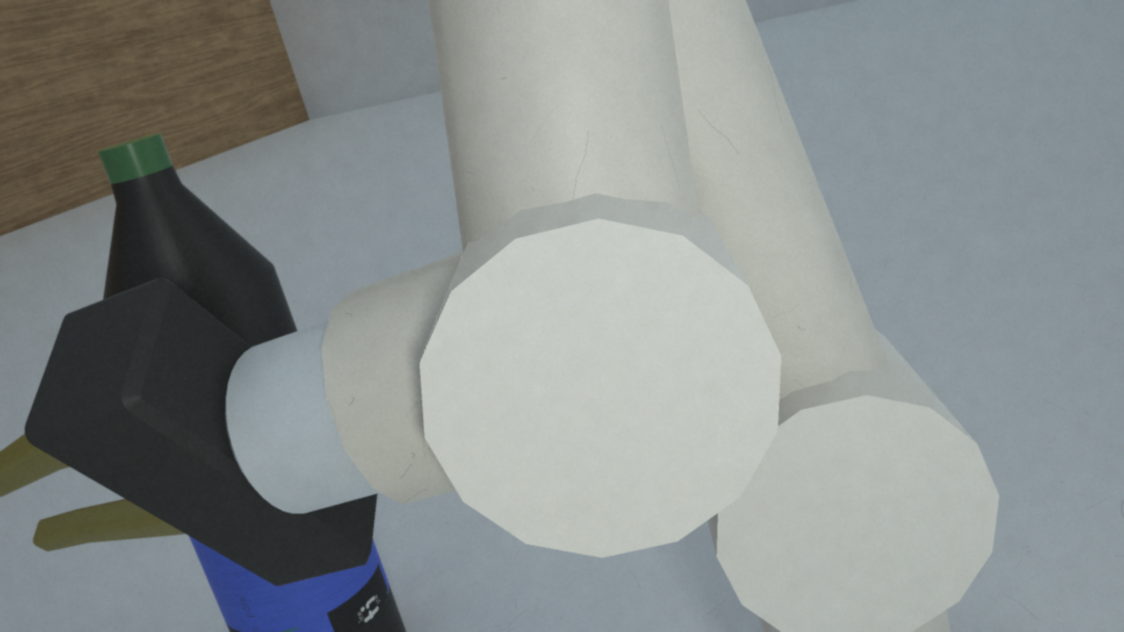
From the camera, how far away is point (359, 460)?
29.5 cm

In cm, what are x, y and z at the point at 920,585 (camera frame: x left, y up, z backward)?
(-11.4, -8.6, -33.4)

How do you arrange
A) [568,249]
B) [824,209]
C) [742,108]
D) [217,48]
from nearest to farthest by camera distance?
[568,249]
[742,108]
[824,209]
[217,48]

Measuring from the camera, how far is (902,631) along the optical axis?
0.340m

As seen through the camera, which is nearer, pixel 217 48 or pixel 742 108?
pixel 742 108

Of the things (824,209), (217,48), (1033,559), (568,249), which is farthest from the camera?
(217,48)

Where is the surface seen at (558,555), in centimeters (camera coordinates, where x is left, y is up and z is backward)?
(0.2, -14.9, -65.3)

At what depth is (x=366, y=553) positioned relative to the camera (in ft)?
1.192

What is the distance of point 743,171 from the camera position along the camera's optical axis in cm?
30.8

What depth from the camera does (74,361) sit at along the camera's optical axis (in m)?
0.306

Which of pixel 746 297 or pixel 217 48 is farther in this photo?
pixel 217 48

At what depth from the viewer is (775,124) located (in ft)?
1.031

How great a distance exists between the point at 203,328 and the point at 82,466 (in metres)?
0.053

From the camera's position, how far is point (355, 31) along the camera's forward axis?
13.838ft

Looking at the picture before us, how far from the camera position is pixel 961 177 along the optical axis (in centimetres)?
119.3

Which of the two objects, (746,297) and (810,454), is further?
(810,454)

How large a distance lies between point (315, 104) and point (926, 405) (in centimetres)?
440.4

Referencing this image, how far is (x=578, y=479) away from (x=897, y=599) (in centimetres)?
13.7

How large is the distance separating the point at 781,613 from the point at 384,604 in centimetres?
29.8

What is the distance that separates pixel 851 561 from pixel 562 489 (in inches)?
4.71

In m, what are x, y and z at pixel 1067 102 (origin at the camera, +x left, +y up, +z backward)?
(-0.671, 0.284, -1.392)

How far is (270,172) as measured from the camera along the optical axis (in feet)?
9.947

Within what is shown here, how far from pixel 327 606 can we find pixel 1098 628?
0.371 metres
